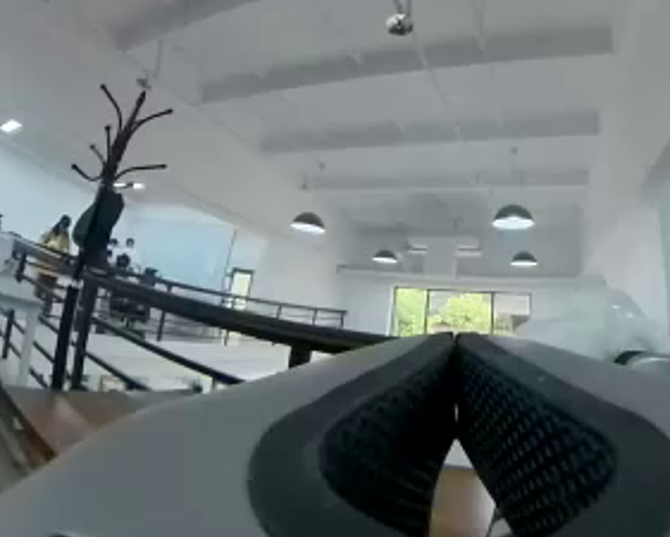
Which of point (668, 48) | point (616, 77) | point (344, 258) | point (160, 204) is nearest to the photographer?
point (668, 48)

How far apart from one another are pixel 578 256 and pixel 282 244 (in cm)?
675.3

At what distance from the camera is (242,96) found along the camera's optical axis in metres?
5.541

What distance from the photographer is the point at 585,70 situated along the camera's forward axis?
324.5 centimetres

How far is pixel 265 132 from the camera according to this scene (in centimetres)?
699.6

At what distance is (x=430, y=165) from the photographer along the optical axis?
6.510 metres

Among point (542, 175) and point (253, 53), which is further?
point (542, 175)

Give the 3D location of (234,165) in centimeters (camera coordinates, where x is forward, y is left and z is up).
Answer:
(735.2, 208.5, 197.4)

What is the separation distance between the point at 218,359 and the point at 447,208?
5.620 m

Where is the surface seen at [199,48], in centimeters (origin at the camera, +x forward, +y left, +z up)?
(468.9, 214.0, 295.8)

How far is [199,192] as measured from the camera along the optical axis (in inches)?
277.22

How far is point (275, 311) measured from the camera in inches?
345.13

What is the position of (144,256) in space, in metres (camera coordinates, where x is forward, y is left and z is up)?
(8.023, 4.114, 0.106)

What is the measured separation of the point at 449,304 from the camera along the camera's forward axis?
8.035m

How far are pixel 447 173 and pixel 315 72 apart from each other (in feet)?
10.936

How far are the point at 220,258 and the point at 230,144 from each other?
2.670m

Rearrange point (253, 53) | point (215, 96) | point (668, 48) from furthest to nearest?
point (215, 96)
point (253, 53)
point (668, 48)

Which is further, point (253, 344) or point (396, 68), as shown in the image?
point (253, 344)

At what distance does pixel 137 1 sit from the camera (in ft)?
12.276

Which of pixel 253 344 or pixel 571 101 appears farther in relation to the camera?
pixel 253 344

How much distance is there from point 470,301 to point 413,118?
439.7 centimetres

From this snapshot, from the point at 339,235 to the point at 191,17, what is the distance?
20.150 ft

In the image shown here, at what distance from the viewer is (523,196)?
656.2 cm
